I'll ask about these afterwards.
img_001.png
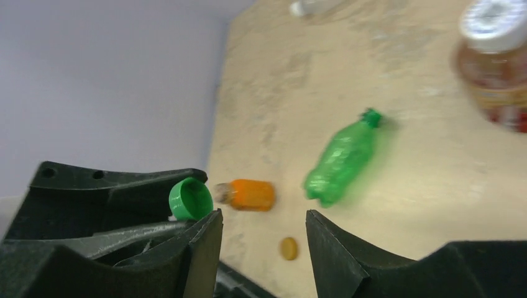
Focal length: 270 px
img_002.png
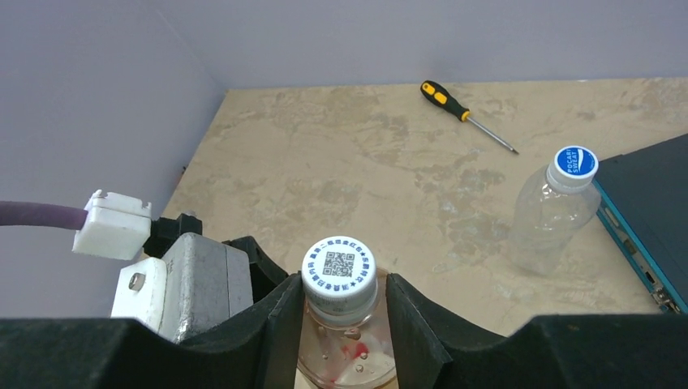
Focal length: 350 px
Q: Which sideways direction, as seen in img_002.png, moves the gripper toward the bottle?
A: Right
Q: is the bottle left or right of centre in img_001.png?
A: Right
